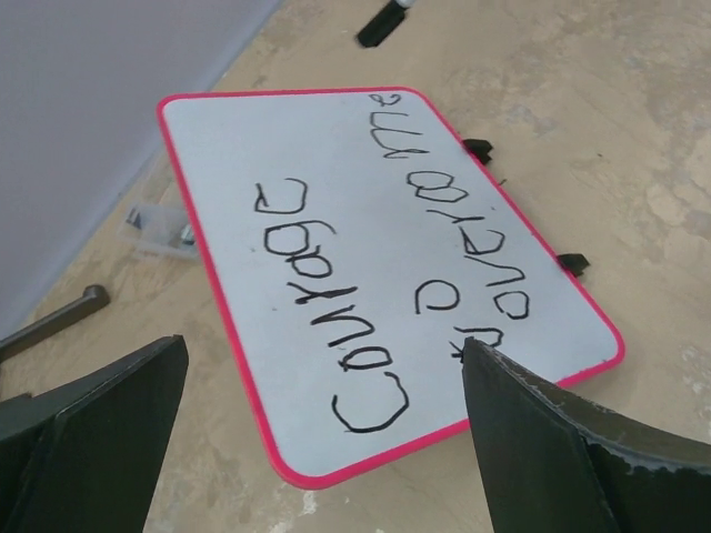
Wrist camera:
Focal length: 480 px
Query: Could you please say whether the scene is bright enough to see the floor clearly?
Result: Yes, it's bright enough
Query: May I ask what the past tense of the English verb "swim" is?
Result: Swam
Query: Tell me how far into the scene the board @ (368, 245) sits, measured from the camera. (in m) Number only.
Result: 0.360
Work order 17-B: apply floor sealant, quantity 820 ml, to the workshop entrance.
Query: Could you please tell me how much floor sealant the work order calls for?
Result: The work order calls for 820 ml of floor sealant.
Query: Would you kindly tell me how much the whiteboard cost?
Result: The photo can't show its price
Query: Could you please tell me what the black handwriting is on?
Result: The pink-edged whiteboard
